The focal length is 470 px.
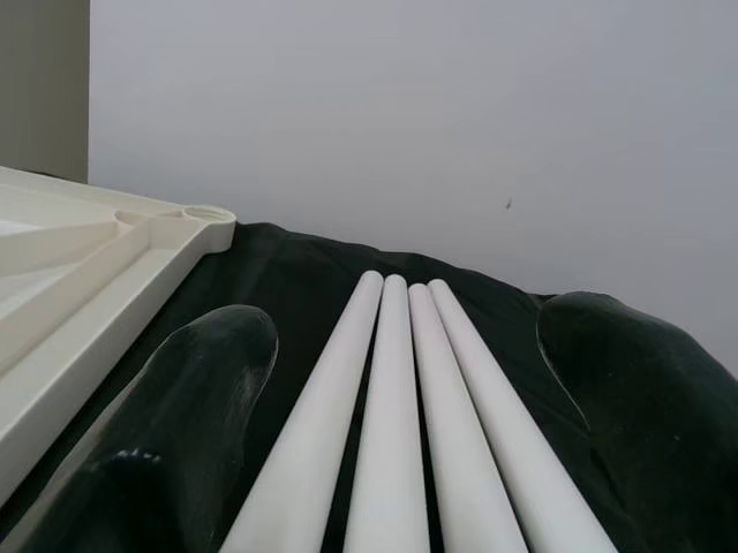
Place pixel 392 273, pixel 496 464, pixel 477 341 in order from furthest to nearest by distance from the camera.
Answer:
pixel 392 273
pixel 477 341
pixel 496 464

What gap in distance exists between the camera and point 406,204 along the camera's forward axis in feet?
1.828

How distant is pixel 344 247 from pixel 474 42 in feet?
0.859

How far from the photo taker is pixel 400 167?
544 millimetres

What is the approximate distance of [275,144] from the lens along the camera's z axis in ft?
1.765

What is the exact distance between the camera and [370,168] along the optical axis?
54.5 cm

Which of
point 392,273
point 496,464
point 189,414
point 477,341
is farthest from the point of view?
point 392,273

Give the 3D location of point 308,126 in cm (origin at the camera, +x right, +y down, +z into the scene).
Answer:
(-6.8, -16.2, 53.2)

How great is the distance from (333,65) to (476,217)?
23.9 centimetres

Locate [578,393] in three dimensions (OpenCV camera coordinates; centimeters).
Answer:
(4.0, 2.4, 8.8)

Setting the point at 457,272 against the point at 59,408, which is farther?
the point at 457,272

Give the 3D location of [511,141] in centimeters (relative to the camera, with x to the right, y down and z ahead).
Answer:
(16.5, -14.6, 53.4)

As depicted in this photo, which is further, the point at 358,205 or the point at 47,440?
the point at 358,205

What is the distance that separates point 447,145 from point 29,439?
46.6 cm

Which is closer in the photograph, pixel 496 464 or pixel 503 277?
pixel 496 464

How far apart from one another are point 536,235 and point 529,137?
0.117m

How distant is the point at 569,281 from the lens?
58.7 centimetres

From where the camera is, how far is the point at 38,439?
19.7 centimetres

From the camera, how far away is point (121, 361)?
271mm

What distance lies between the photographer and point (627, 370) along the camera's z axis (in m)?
0.074

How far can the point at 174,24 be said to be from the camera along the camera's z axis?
0.502 meters

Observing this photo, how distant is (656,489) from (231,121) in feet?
1.779

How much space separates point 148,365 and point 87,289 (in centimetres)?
29.4
